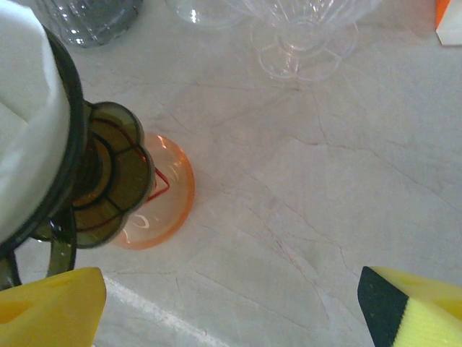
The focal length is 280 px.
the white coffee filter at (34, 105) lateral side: left
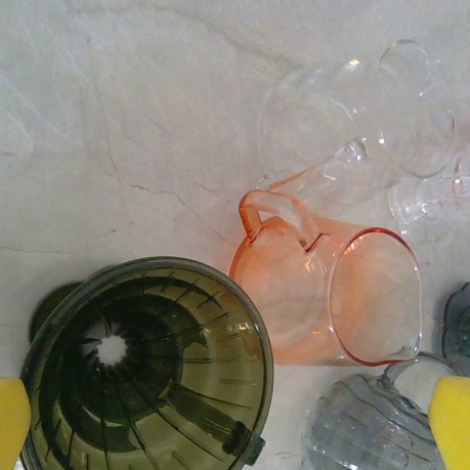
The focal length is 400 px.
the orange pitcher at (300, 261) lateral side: right
